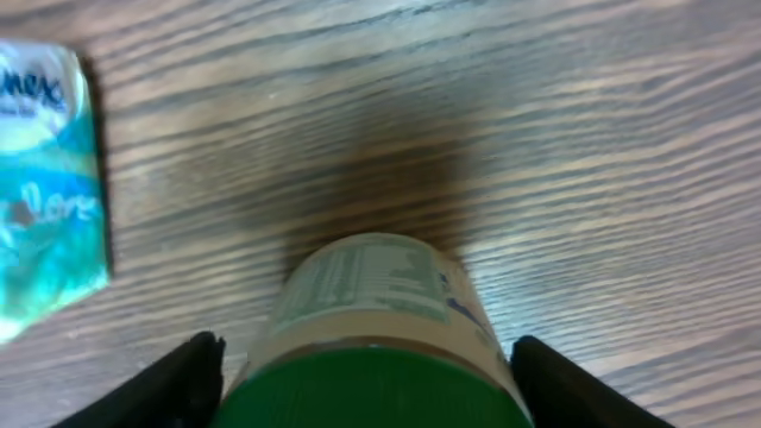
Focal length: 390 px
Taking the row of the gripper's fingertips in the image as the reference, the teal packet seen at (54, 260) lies above it.
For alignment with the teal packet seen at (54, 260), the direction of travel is left.
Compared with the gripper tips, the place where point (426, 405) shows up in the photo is lower.
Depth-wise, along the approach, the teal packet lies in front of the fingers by 1.9 cm.
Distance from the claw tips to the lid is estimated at 3.6 cm.
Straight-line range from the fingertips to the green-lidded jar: 3.3 cm.
